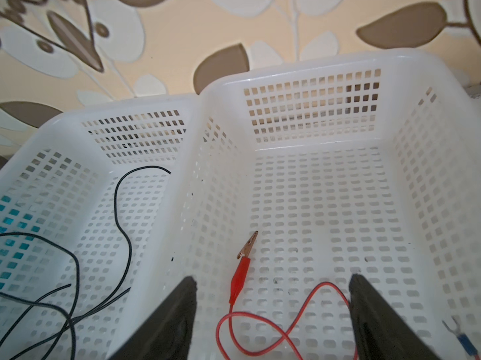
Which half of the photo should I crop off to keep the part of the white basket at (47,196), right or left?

Right

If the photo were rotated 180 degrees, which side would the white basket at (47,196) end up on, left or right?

Right

